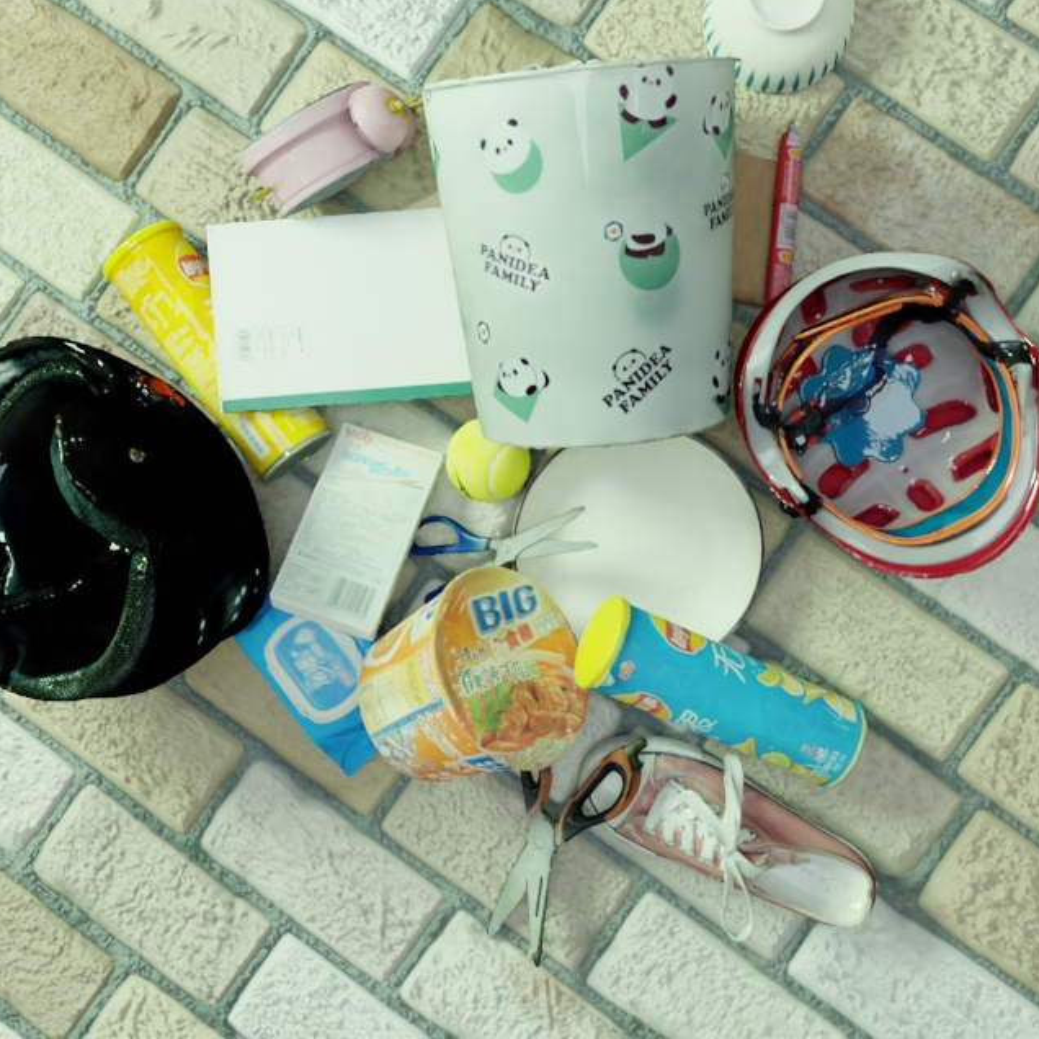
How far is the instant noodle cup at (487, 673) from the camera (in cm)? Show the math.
Edge pixels: (358, 695), (589, 696)
Real span ≈ 17.0 cm
Apparent span = √((589 − 358)² + (696 − 695)²) = 231 px
Focal length ≈ 1500 px
Depth = focal length × real span ÷ apparent span = 1500 × 17.0 ÷ 231 = 110.4 cm
